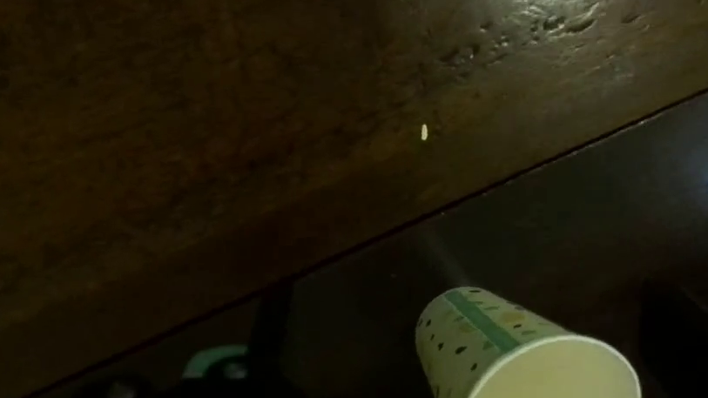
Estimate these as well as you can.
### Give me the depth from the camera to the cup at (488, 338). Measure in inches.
11.6 inches

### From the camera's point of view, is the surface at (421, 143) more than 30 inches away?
nope

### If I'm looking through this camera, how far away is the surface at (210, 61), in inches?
13.5 inches

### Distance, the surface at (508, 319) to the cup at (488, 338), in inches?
0.8 inches

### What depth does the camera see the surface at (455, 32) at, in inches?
14.3 inches

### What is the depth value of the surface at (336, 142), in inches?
14.1 inches

